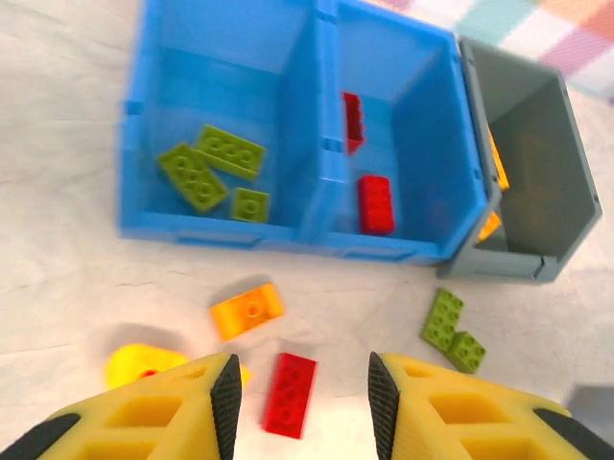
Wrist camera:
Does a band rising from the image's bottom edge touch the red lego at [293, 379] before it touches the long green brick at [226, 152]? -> yes
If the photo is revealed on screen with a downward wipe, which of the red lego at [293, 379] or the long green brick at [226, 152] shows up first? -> the long green brick
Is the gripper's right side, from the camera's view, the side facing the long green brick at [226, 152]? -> no
